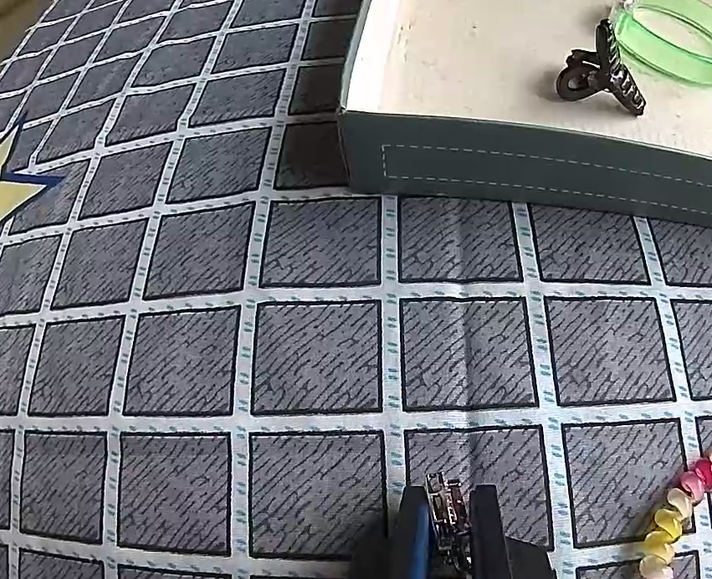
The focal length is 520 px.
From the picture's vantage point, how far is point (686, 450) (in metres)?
0.119

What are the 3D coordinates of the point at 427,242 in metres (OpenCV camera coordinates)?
(0.022, -0.015, 0.160)

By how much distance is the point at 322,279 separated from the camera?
0.522ft

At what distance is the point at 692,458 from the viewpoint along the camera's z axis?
0.386 ft

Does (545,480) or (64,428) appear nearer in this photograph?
(545,480)

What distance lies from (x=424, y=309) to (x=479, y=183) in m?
0.045

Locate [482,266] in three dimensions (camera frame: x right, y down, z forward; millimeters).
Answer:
(38, -7, 154)

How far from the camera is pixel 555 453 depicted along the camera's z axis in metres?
0.124

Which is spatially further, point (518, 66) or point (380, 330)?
point (518, 66)

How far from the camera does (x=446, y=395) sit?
0.136 m

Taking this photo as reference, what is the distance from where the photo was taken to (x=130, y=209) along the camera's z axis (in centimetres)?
18.6

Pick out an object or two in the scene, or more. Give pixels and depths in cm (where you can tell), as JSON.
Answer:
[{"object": "green bangle", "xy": [681, 35]}, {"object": "teal tray", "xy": [613, 182], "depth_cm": 14.6}, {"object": "small silver charm", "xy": [446, 504], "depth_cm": 11.5}]

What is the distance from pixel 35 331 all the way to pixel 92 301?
28mm

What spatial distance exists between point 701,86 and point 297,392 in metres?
0.218

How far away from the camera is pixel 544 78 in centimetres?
19.2

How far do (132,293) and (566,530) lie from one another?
15.4 cm

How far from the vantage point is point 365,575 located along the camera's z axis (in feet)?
0.261

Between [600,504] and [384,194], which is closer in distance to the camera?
[600,504]
